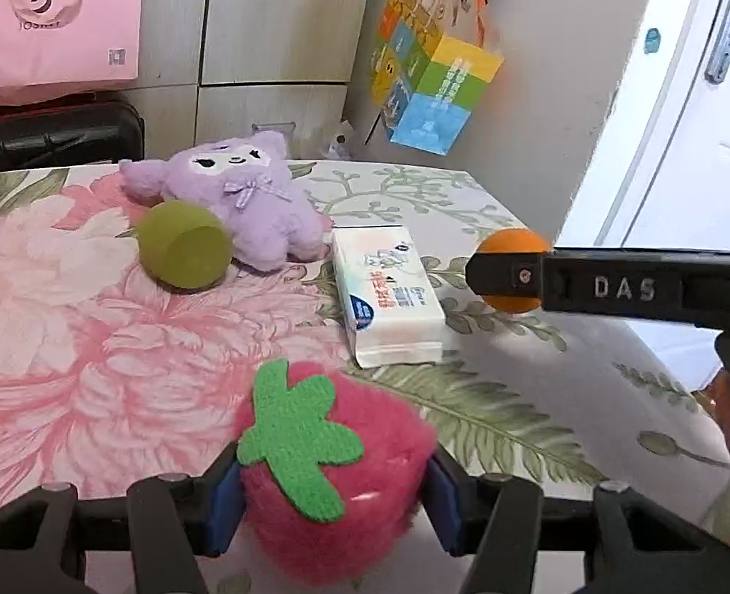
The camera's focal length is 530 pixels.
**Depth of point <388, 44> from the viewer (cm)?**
Looks like 84.5 centimetres.

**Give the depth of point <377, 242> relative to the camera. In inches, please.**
I'd estimate 10.9 inches.

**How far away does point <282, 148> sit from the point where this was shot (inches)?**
I'd estimate 12.9 inches.

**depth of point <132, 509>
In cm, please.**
8.3 centimetres, roughly.

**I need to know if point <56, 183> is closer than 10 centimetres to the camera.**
nope

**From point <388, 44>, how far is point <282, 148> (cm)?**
I get 62.7 centimetres.

